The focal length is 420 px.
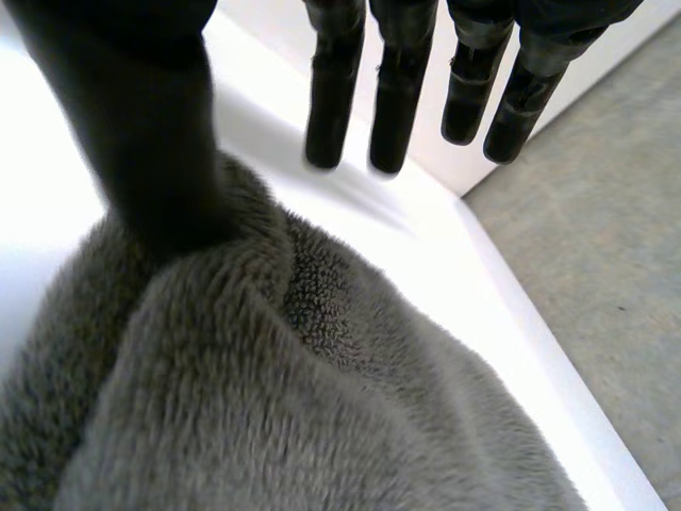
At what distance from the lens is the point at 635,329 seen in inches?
22.39

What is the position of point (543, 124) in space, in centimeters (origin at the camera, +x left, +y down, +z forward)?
(-38.9, -24.1, 78.5)

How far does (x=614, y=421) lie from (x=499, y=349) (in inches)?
8.41

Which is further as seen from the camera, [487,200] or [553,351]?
[487,200]

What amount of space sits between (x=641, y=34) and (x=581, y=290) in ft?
1.460

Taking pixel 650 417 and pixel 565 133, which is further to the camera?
pixel 565 133

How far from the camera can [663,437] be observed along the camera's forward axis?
1.668 ft

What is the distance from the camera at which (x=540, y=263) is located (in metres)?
0.705

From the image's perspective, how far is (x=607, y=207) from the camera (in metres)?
0.657

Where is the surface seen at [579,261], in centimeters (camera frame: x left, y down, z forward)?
(-38.4, 1.5, 65.9)

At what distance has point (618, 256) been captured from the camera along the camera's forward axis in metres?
0.618

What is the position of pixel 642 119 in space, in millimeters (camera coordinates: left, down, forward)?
(-489, -212, 665)

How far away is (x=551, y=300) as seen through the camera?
26.27 inches

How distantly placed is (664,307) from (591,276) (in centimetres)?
10.3

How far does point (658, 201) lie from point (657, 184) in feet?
0.094

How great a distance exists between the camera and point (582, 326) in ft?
2.034

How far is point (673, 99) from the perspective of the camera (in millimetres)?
642

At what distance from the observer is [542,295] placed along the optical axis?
26.82 inches

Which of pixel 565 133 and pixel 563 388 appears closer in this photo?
pixel 563 388

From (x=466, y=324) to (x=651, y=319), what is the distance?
28.7cm

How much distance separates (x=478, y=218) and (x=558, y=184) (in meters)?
0.154
